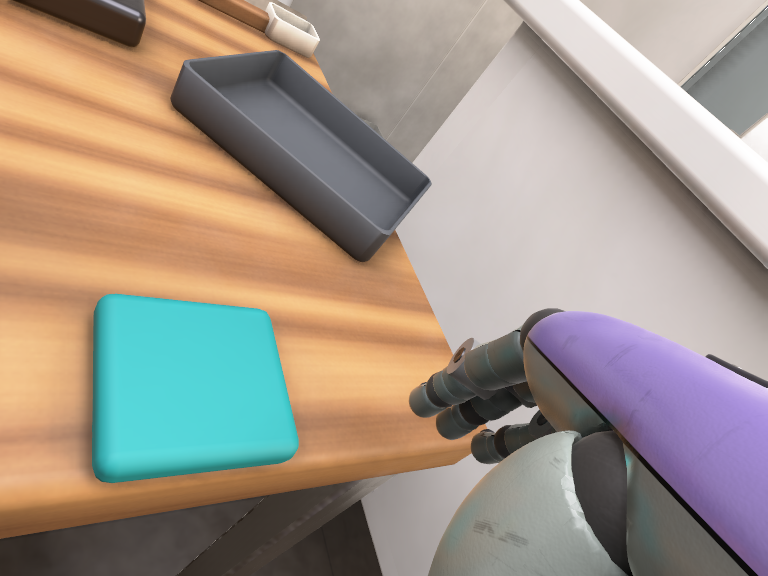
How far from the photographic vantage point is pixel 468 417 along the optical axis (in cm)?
19.2

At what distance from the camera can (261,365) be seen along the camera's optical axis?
0.196 meters

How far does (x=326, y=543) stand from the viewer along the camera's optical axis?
102.3 centimetres

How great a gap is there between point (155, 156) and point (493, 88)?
0.481 meters

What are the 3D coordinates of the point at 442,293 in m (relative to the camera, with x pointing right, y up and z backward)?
(0.078, -0.007, -0.643)

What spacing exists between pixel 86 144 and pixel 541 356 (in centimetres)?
24.1

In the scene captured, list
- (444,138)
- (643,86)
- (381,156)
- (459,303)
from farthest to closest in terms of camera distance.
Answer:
1. (444,138)
2. (459,303)
3. (643,86)
4. (381,156)

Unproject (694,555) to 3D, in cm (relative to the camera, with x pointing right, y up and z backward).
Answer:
(3.5, -3.1, -5.5)

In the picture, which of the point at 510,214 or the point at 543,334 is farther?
the point at 510,214

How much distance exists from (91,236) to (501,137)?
50.5 cm

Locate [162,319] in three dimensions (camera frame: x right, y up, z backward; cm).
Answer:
(-8.4, -1.2, -18.3)

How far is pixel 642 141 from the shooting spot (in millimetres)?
446

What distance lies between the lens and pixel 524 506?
7.5cm

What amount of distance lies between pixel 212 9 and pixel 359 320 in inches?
13.20

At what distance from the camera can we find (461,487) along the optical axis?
1.902 feet

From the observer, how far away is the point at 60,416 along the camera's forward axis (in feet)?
0.514

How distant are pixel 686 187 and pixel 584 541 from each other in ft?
1.483

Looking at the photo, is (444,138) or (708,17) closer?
(444,138)

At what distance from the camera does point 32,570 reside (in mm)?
733

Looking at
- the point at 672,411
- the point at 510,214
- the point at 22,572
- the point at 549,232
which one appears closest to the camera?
the point at 672,411

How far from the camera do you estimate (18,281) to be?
0.176 metres

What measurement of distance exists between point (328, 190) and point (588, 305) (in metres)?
0.320

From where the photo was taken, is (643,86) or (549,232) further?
(549,232)
